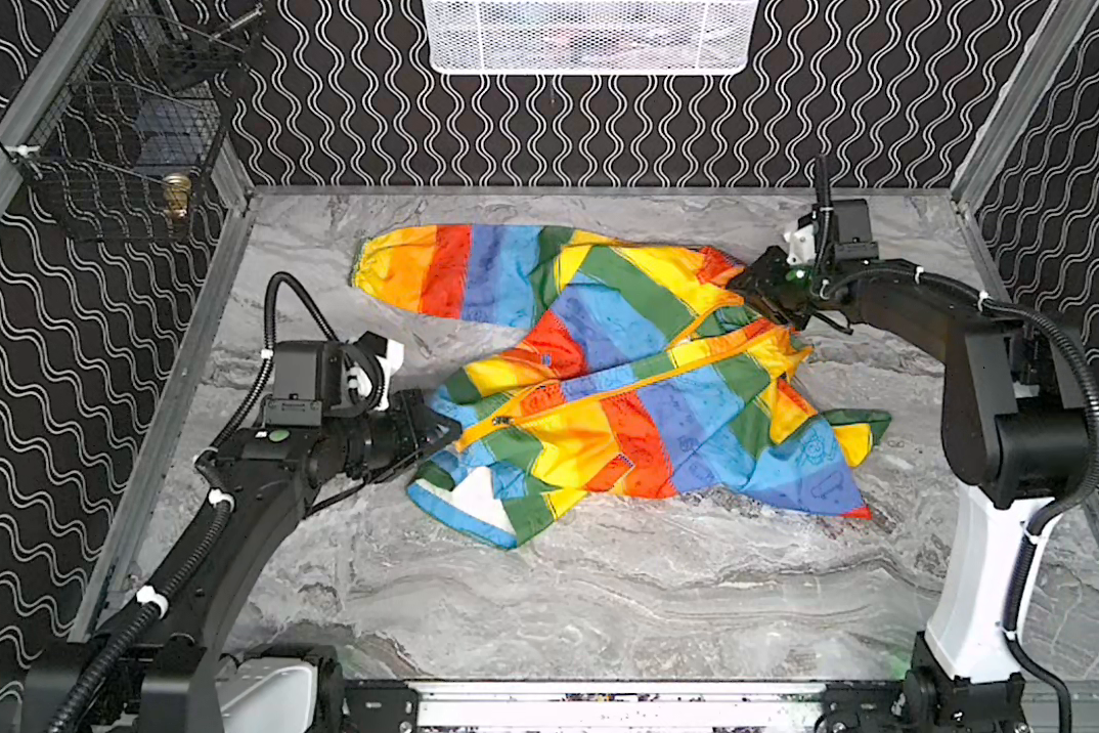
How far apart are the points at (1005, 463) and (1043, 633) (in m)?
0.407
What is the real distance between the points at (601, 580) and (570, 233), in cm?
50.3
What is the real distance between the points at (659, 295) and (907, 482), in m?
0.381
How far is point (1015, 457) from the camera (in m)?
0.550
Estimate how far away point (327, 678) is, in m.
0.672
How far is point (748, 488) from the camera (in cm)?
89.2
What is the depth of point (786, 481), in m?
0.881
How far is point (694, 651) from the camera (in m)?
0.805
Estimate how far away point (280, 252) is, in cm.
114.3
